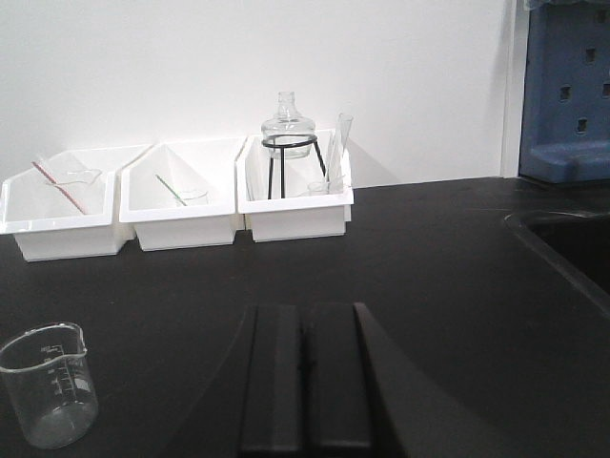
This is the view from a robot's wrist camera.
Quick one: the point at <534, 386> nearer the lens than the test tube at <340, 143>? yes
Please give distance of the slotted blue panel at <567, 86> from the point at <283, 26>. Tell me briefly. Just about 18.8 inches.
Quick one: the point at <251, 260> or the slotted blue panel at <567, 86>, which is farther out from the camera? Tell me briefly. The slotted blue panel at <567, 86>, I'd say.
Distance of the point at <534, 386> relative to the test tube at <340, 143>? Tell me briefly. ~14.8 inches
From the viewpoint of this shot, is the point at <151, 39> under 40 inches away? yes
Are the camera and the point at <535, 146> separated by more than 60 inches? no
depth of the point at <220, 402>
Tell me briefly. Depth: 3.1 inches.
